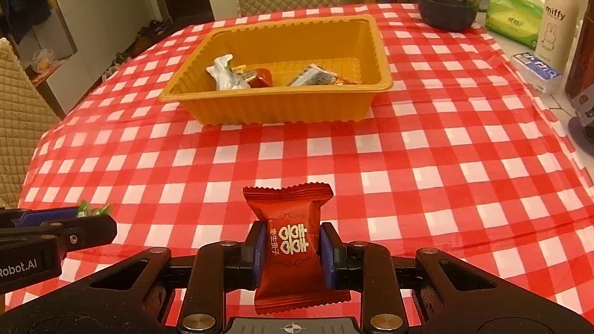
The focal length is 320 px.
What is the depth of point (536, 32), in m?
0.45
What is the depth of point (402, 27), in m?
0.55
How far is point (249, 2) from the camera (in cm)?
119.4
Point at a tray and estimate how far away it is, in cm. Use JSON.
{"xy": [346, 45], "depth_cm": 48.0}
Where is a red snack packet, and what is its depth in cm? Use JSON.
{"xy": [291, 282], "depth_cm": 12.7}
